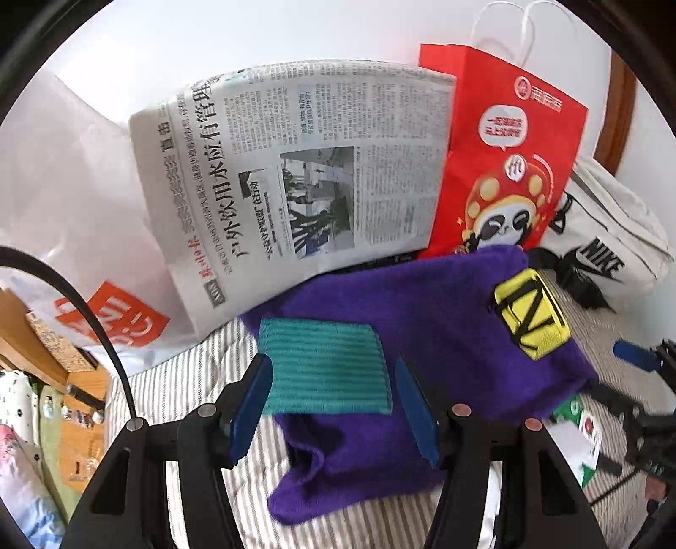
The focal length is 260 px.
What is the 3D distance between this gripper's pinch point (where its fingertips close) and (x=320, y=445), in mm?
114

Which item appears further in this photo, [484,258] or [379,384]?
[484,258]

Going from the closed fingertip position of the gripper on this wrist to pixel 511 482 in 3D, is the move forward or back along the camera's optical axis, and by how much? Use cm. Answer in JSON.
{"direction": "back", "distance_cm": 8.4}

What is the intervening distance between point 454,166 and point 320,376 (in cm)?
23.4

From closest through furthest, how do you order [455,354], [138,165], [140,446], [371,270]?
1. [140,446]
2. [138,165]
3. [455,354]
4. [371,270]

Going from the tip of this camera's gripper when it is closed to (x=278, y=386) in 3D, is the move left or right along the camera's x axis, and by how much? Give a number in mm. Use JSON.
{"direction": "left", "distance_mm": 42}

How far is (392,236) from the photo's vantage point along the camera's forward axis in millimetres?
263

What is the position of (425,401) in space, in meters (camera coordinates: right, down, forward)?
(0.031, 0.036, 0.078)

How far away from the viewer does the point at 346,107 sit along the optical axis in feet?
0.534

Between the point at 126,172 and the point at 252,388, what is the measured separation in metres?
0.172

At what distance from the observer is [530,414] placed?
0.609 ft

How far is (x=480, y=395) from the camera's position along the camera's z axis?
0.215 metres

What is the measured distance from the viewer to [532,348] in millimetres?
227

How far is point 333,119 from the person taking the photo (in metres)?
0.168

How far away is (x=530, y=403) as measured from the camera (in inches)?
7.73

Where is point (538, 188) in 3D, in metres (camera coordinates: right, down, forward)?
(0.264, -0.134, 0.236)

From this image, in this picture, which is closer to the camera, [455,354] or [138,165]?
[138,165]

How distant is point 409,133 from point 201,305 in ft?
0.728

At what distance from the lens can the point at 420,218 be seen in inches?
10.06

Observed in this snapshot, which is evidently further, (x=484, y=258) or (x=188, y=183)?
(x=484, y=258)

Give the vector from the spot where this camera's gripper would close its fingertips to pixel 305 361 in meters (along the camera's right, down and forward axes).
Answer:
(-0.023, 0.021, 0.076)

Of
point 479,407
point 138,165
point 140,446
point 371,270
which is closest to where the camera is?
point 140,446

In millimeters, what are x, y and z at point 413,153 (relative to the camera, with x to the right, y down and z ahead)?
(71, -126, 200)

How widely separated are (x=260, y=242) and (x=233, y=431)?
0.583 ft

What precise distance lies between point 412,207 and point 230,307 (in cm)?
19.6

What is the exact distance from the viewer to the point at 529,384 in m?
0.212

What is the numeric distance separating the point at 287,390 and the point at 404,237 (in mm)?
194
